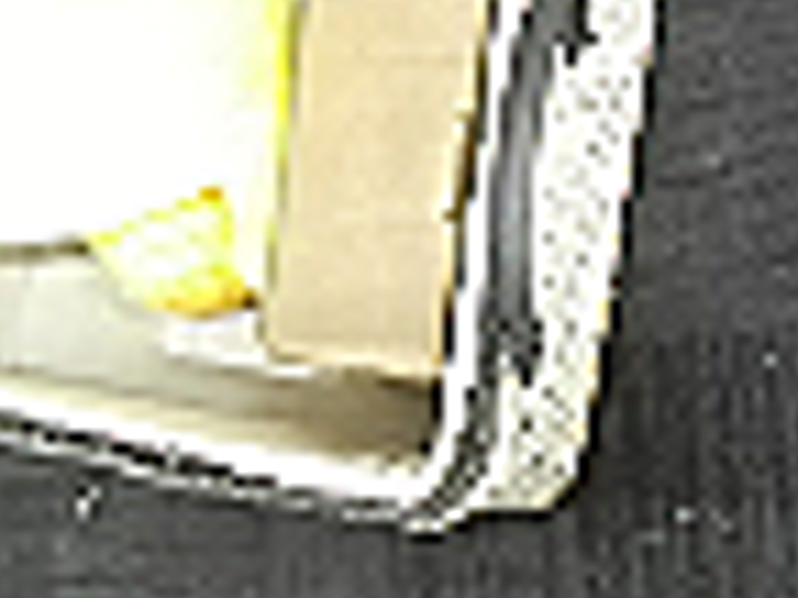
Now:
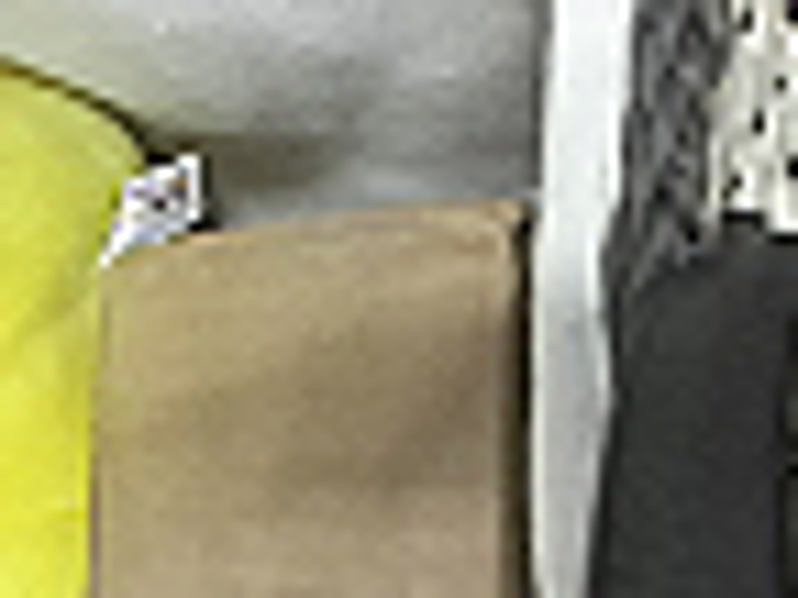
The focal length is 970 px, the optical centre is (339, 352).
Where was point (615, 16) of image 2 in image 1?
out of view
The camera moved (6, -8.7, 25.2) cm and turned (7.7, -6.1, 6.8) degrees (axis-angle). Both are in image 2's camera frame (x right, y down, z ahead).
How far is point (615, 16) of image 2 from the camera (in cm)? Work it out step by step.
Same point in image 1: out of view, so can't triangulate
Estimated depth ≈ 11.1 cm
